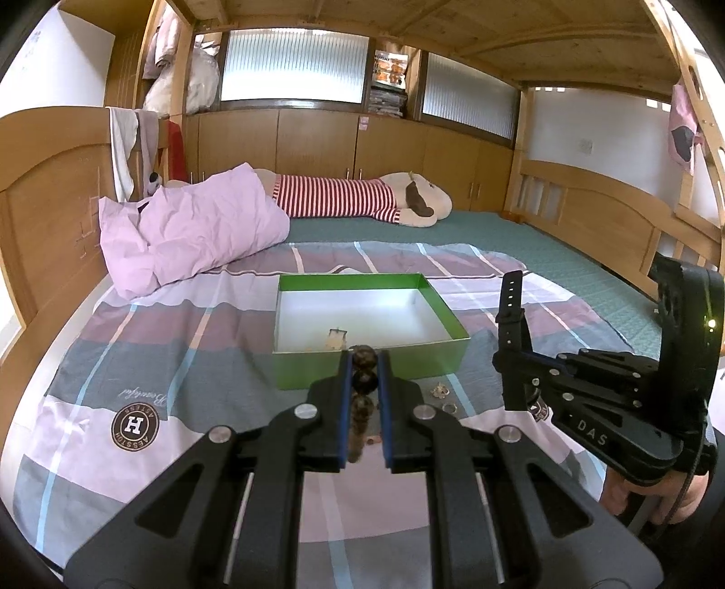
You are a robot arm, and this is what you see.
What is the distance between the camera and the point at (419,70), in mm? 1124 millimetres
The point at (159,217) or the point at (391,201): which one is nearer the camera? the point at (159,217)
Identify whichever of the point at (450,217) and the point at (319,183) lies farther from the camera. the point at (450,217)
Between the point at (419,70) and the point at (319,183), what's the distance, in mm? 873 millimetres
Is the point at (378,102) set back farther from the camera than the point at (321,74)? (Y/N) Y
